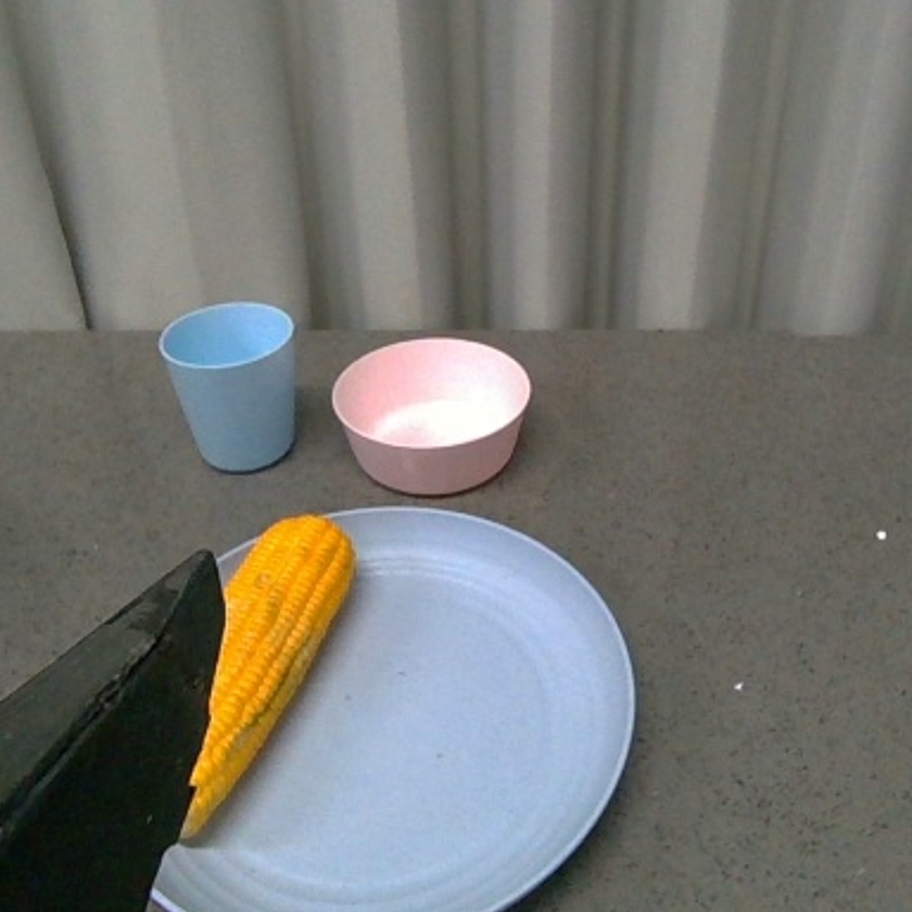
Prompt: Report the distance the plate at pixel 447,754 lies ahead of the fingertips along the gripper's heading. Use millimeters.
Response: 185 mm or so.

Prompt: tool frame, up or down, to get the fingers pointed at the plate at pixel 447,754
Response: Go down.

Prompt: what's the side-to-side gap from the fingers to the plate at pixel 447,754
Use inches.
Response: 1.4 in left, approximately.

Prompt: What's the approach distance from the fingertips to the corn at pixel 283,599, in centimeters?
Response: Approx. 23.1 cm.

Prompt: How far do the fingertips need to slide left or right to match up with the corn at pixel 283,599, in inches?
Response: Something like 4.3 in left.

